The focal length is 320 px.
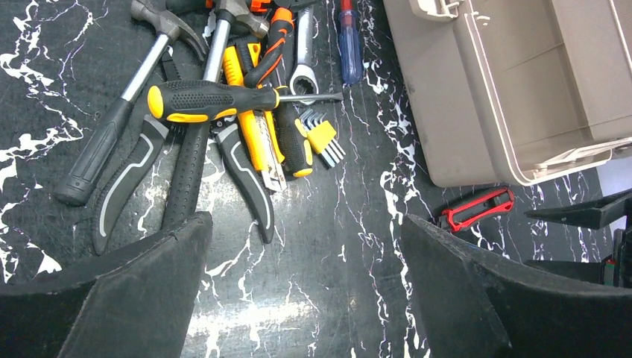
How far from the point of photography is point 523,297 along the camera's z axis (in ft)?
0.213

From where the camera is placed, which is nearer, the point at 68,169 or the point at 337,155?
the point at 68,169

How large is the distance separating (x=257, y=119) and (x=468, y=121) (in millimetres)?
196

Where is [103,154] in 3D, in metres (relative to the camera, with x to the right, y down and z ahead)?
(-0.144, -0.020, 0.223)

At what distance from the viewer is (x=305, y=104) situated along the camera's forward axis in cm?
31.7

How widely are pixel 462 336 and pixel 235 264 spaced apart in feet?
0.665

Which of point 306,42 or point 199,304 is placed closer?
point 199,304

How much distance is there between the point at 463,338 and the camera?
9.0 cm

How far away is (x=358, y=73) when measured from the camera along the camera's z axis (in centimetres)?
34.1

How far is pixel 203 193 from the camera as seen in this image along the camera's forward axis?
26.0 centimetres

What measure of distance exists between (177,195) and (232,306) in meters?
0.098

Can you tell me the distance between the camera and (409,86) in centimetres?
36.8

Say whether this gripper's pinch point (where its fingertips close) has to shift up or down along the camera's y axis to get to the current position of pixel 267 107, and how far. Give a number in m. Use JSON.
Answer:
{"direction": "up", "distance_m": 0.080}

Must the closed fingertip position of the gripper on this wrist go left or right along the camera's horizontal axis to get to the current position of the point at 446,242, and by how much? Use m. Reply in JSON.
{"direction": "right", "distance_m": 0.047}

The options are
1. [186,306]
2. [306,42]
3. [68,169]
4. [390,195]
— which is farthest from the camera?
[390,195]

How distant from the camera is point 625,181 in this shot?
23.85 inches

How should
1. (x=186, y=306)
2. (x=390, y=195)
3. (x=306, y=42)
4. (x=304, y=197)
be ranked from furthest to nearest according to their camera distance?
(x=390, y=195) > (x=306, y=42) > (x=304, y=197) > (x=186, y=306)

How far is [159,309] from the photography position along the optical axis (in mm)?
99

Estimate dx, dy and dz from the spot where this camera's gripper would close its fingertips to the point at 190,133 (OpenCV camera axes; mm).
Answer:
(-88, -54, 93)

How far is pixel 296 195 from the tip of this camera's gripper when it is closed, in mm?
151

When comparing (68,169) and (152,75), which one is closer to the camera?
(68,169)

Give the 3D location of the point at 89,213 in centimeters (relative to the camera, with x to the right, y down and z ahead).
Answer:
(-15.4, 2.2, 22.1)

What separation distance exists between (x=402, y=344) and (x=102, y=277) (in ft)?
1.058

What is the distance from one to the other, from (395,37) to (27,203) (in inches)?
14.97

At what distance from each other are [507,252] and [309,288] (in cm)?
30.6

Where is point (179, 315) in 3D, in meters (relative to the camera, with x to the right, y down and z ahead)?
(-0.047, 0.048, 0.116)

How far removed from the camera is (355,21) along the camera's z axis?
0.356m
